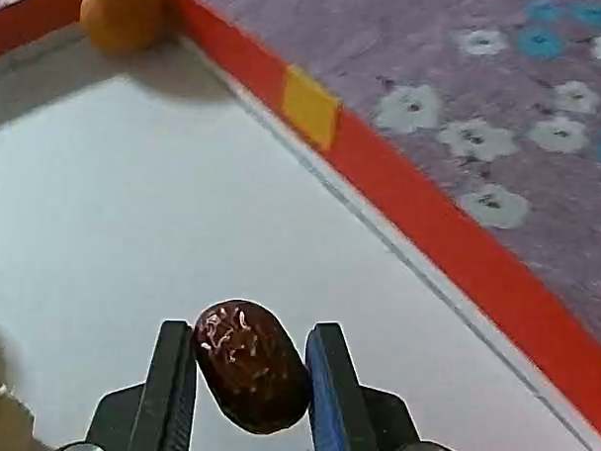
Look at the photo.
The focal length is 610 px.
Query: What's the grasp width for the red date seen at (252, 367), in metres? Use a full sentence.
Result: The red date seen at (252, 367) measures 0.018 m across.
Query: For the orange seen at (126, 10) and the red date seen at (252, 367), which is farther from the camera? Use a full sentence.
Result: Between the orange seen at (126, 10) and the red date seen at (252, 367), the one lying at greater depth is the orange.
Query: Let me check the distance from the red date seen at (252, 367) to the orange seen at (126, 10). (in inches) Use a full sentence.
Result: The Euclidean distance from the red date seen at (252, 367) to the orange seen at (126, 10) measures 6.4 in.
